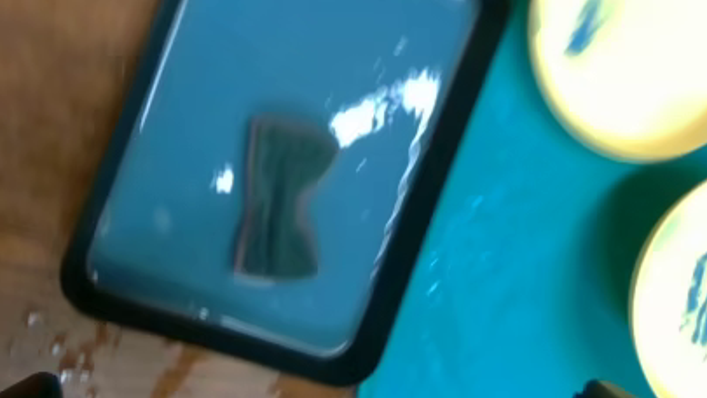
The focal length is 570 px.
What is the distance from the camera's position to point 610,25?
1.304 ft

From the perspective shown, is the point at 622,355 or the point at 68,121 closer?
the point at 68,121

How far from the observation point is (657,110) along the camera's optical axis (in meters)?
0.41

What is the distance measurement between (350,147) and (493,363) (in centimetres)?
18.3

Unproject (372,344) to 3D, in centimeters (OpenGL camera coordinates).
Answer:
(1.2, -9.4, -36.6)

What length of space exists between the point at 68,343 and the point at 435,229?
0.783 ft

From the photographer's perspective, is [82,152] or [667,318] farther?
[667,318]

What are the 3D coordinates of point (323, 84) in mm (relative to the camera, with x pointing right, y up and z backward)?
(-19, 70, -348)

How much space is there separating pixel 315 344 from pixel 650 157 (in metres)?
0.26

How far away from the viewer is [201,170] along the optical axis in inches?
13.12

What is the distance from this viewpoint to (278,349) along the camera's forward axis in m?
0.35

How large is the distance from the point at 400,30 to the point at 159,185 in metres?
0.18

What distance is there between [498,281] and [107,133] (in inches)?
10.66

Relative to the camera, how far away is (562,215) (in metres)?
0.40

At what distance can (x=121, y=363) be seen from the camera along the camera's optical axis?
0.34 meters

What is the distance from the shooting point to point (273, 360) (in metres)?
0.35

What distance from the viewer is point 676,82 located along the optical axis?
0.41 metres

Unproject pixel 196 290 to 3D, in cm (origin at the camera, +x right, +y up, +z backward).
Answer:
(-9.5, -5.5, -33.8)

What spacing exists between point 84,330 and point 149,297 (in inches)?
1.71

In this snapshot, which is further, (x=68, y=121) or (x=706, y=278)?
(x=706, y=278)

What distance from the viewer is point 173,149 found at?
1.076 feet
